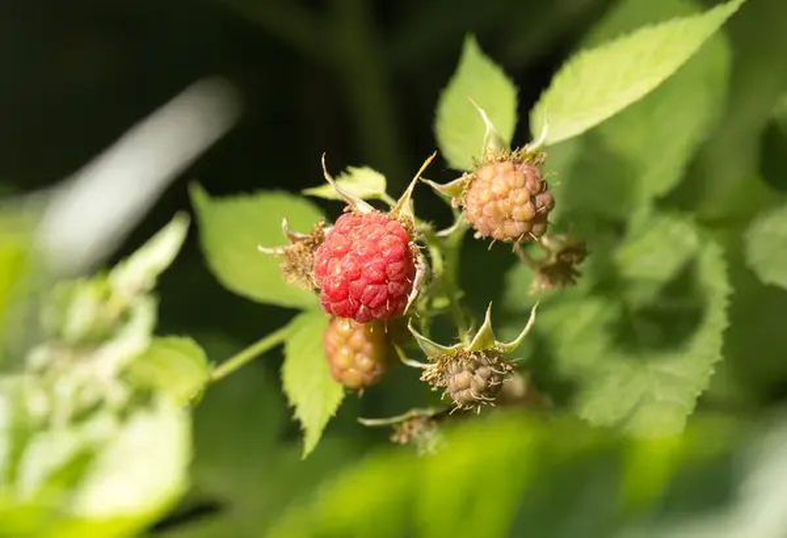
how much further is the green leaf at <644, 332> than the unripe green raspberry at <508, 201> from the cam -> 4.2 cm
Let me check the distance from the unripe green raspberry at <508, 201> to the red ripe raspberry at <365, 268>. -> 2.5 cm
What's the camera's distance to the red ripe raspberry at <365, 268>? -> 23.3 cm
Estimate the camera's range to pixel <496, 369>. -> 24.1 cm
Of pixel <40, 444> and pixel <520, 328>, which sits deeper in the scene? -> Pixel <40, 444>
If I'm looking through this camera, how far away is pixel <120, 289>? -> 35.1 cm
